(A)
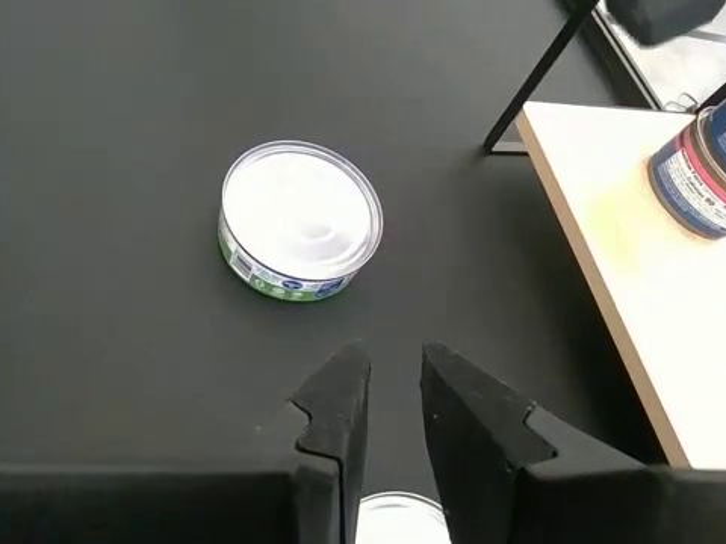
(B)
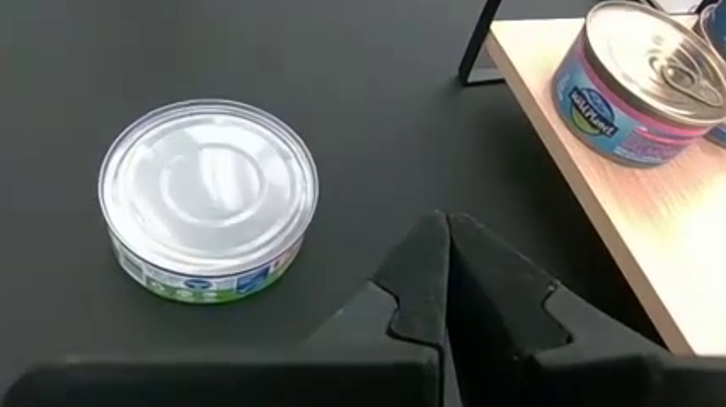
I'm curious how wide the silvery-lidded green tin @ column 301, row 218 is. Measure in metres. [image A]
0.086
